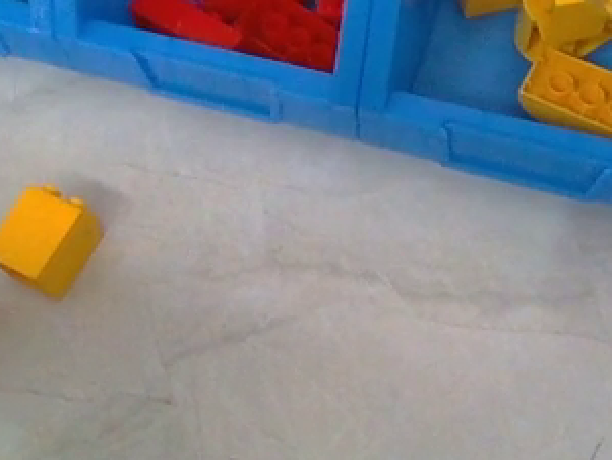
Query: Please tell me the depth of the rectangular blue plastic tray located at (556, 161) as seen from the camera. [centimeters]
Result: The rectangular blue plastic tray located at (556, 161) sits about 34.6 cm away.
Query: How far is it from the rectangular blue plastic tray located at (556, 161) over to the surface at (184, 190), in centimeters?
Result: 18.4 cm or so.
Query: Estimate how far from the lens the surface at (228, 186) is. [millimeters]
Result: 409 mm, roughly.
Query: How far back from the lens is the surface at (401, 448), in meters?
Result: It's about 0.350 m away.
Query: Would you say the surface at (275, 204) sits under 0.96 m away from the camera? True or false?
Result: true
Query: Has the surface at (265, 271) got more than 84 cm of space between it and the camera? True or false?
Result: false
